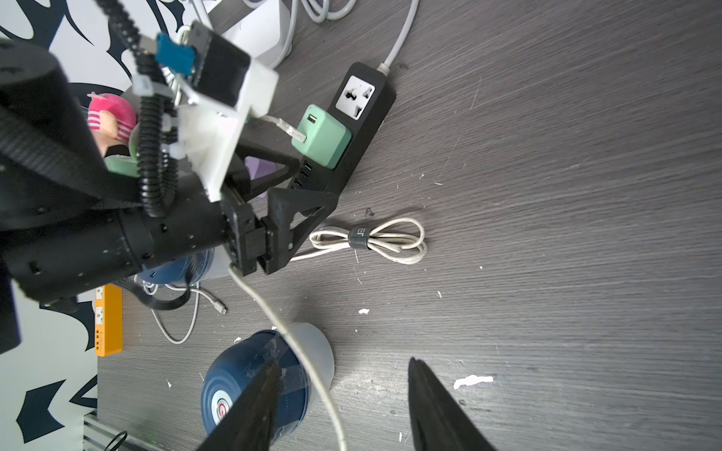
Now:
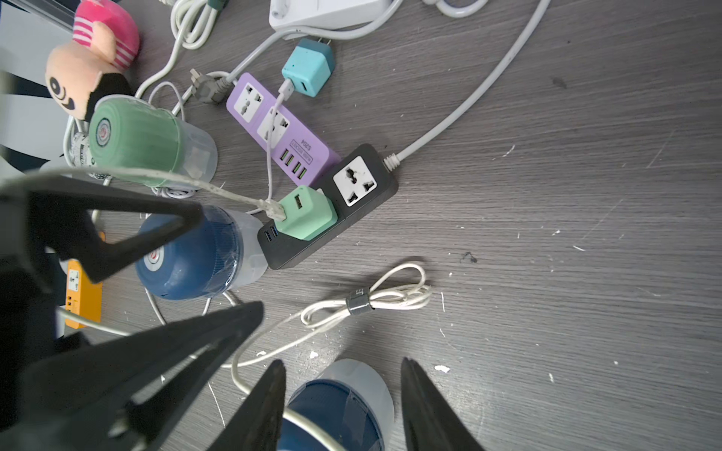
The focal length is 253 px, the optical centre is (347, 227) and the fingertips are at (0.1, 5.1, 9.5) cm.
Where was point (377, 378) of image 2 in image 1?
[318, 333]
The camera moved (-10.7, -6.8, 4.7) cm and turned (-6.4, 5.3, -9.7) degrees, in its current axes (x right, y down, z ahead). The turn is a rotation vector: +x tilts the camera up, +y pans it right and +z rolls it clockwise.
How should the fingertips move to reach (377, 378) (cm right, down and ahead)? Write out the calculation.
In image 1: (318, 333)
Lens distortion: small
Corrected for the turn = (318, 333) rotated by (6.4, -5.3, 9.7) degrees = (281, 295)
Shift in x = 281 − 377 = -96 px
Pixels from centre = 281 − 347 = -66 px
Depth = (focal length × move right − pixels from centre × move ahead) ÷ shift = (253 × (-10.7) − (-66) × 4.7) ÷ (-96) = (-2707.1 − (-310.2)) ÷ (-96) = -2396.9 ÷ (-96) = 25.0 cm
Right of the camera ≈ 3.0 cm
Down from the camera ≈ 13.9 cm
From the fingertips = (right, down, depth) − fingertips = (3.0, 13.9, 25.0) − (0.1, 5.1, 9.5) = (2.9, 8.8, 15.5) cm
Between the fingers? no
